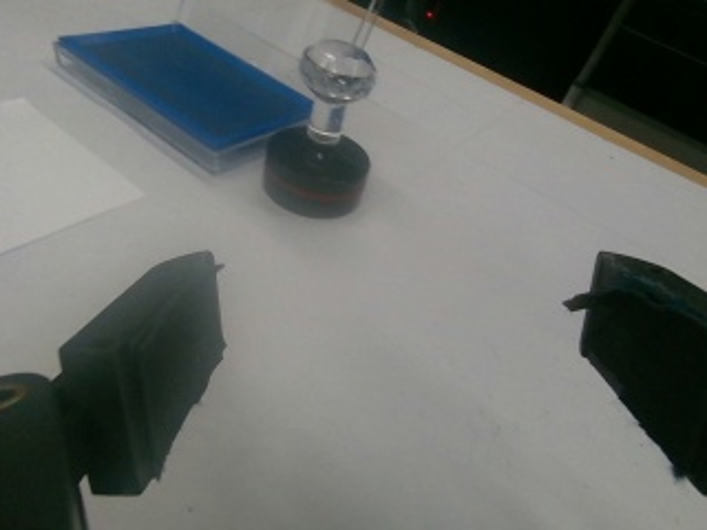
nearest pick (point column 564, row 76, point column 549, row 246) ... point column 549, row 246
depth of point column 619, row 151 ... 15.8 in
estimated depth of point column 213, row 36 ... 14.7 in
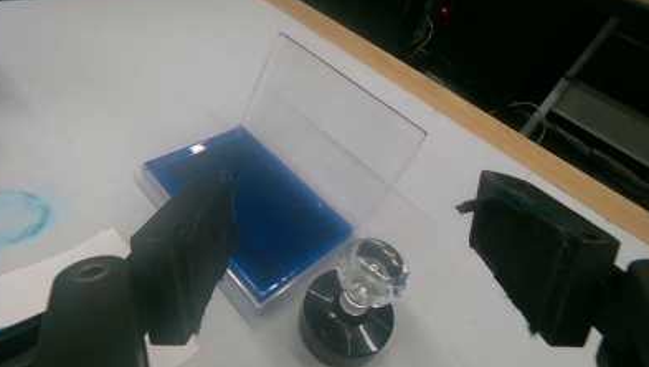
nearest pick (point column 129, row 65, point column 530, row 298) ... point column 530, row 298
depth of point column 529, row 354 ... 9.2 in
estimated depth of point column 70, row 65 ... 13.2 in
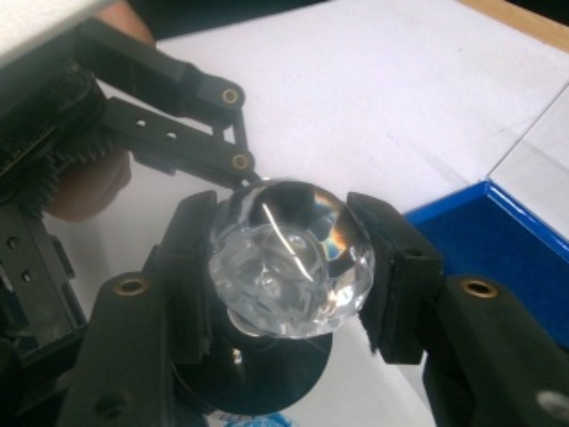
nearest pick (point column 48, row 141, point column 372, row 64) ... point column 48, row 141
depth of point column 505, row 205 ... 9.6 in
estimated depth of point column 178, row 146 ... 4.7 in
